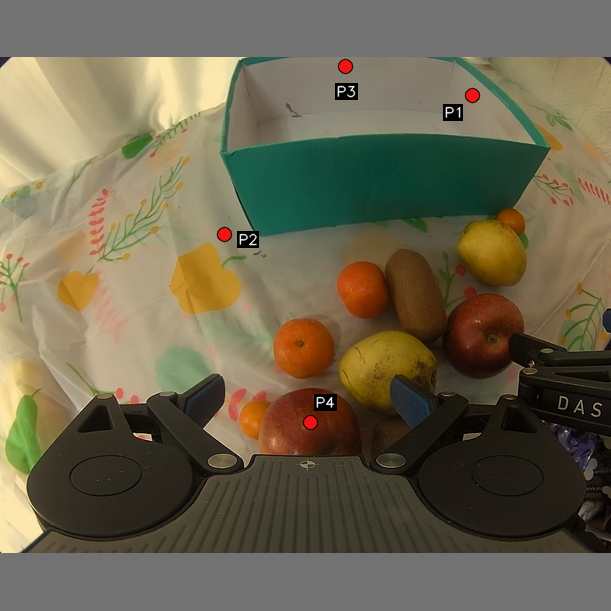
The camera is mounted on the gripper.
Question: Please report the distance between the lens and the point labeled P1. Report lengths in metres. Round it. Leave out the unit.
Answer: 0.23

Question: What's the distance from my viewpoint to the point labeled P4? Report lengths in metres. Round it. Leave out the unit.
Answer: 0.15

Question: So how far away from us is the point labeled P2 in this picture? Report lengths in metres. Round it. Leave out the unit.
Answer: 0.27

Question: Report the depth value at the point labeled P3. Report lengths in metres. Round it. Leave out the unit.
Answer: 0.26

